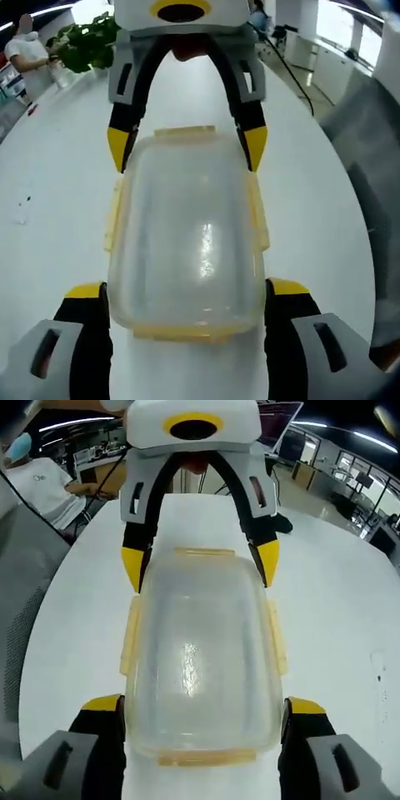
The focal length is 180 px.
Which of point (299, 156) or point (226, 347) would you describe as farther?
point (299, 156)

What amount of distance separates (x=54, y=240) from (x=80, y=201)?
0.074 m

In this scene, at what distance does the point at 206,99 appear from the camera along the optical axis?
320 millimetres

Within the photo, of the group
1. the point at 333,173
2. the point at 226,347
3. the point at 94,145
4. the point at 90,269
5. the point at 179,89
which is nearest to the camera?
the point at 226,347

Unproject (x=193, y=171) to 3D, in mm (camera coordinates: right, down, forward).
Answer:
(-7, -33, 201)

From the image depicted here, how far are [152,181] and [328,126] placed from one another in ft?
1.184

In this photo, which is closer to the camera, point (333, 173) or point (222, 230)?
point (222, 230)

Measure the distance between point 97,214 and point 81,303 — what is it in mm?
164

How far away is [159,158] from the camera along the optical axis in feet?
0.674

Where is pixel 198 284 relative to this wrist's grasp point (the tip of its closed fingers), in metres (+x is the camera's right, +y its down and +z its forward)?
(0.013, 0.025, 0.026)

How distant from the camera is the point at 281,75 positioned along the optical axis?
7.010 ft

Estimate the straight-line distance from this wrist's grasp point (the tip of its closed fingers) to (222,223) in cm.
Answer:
7.1

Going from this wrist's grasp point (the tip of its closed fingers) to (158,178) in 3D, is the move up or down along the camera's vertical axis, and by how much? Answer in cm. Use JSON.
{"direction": "up", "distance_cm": 7.5}

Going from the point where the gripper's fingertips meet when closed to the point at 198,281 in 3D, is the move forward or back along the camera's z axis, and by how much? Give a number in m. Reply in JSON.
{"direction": "forward", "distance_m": 0.026}

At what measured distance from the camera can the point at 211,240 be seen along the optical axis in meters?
0.170

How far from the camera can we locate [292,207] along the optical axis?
20.3cm

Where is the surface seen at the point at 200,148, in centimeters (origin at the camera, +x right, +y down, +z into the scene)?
(0.1, -6.2, 20.9)

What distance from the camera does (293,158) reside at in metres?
0.240

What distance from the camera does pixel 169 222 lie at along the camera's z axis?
178 millimetres

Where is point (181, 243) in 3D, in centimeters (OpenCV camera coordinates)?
(-1.8, 4.2, 16.9)

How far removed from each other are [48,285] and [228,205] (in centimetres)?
26.5

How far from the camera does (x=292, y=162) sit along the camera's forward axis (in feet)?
0.774

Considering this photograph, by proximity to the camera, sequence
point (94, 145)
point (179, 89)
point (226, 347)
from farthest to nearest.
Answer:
1. point (179, 89)
2. point (94, 145)
3. point (226, 347)

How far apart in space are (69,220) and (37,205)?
10.5 centimetres

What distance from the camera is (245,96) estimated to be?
4.86 inches

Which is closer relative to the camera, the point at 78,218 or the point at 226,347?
the point at 226,347

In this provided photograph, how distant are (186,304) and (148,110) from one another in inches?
13.26
